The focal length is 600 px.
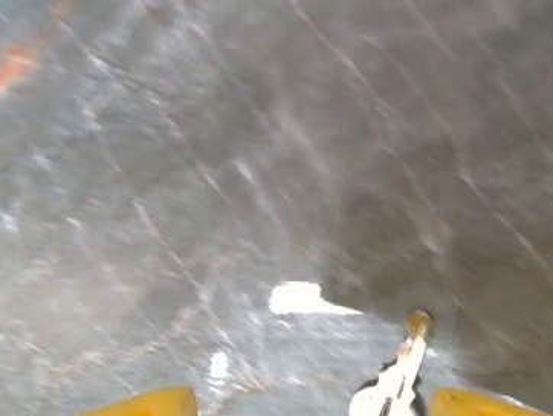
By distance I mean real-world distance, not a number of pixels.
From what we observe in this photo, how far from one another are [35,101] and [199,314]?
0.185 feet

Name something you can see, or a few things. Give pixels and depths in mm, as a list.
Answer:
- key [393, 401]: 109 mm

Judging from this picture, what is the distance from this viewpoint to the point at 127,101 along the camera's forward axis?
0.383 ft

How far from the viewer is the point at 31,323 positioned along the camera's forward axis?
15.2 centimetres

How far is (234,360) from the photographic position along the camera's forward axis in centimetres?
12.4

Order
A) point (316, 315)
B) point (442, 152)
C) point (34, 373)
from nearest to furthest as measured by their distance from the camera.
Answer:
1. point (442, 152)
2. point (316, 315)
3. point (34, 373)

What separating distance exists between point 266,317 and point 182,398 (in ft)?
0.11

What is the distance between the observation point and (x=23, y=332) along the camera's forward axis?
0.15 m

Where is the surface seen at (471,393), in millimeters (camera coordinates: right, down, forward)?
(28, 27, 86)

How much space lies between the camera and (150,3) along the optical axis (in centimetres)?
10.8

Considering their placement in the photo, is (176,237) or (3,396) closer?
(176,237)

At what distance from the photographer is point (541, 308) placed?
0.297 ft

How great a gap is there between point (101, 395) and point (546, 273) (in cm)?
10.8

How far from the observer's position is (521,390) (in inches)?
3.79

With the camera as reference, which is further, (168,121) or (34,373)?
(34,373)

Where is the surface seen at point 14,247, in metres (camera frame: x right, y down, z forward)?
(-0.062, 0.009, 0.146)

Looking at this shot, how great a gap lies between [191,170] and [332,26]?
0.128 ft

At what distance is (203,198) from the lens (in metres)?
0.12
